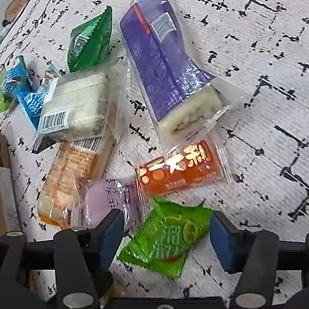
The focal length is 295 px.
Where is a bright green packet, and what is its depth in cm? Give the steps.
Position in the image: (168, 240)
Edge pixels: (144, 221), (189, 248)
Span in the image = √((189 - 144)² + (248 - 221)²) = 52 px
Real span ≈ 3.1 cm
Distance from the camera = focal length · real span / span in the image = 295 · 3.1 / 52 = 17.6 cm
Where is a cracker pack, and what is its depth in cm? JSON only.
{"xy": [74, 177], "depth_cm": 20.3}
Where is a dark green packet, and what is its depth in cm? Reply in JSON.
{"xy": [89, 43], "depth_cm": 20.3}
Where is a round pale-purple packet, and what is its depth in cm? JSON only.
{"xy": [109, 201], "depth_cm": 18.1}
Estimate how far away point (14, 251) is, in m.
0.075
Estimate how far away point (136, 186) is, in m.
0.191
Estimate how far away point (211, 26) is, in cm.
20.1
